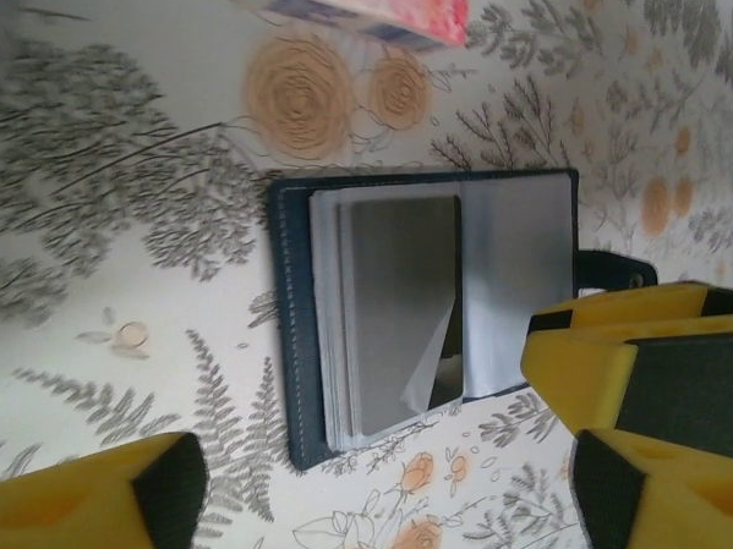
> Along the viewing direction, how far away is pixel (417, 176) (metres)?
0.186 metres.
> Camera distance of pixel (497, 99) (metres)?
0.212 metres.
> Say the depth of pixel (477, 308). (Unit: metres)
0.204 metres.
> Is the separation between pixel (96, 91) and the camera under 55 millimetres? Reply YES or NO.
NO.
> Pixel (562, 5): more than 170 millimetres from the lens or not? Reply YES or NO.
YES.
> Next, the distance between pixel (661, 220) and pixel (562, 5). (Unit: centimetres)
16.5 centimetres.
